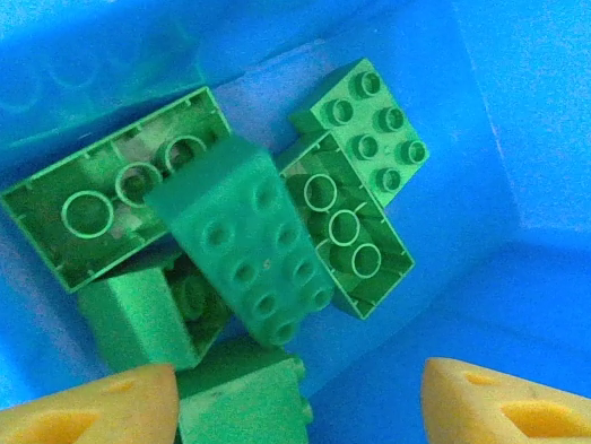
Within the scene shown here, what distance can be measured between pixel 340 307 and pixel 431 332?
4.5cm

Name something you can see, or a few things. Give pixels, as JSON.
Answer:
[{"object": "green bricks", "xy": [237, 227]}]

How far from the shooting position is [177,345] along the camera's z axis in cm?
12.4

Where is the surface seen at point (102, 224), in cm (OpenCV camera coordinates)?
(-5.3, 0.1, 12.1)

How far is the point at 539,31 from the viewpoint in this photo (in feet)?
0.570

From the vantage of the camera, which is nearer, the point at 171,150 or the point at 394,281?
the point at 171,150

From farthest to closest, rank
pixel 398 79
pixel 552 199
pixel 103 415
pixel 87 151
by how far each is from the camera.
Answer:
pixel 552 199 > pixel 398 79 > pixel 87 151 > pixel 103 415

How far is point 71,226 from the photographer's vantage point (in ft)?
0.386

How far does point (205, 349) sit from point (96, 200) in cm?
5.3

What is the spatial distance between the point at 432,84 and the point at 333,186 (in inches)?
3.31

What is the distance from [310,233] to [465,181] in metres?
0.099

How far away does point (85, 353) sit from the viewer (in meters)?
0.133

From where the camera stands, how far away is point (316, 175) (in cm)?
15.3

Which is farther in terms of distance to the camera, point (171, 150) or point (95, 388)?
point (171, 150)

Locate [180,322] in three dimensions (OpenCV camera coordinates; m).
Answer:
(-0.032, 0.028, 0.124)

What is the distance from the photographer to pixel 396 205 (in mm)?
195

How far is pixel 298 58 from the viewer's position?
6.48 inches

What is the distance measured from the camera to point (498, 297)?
0.615 ft
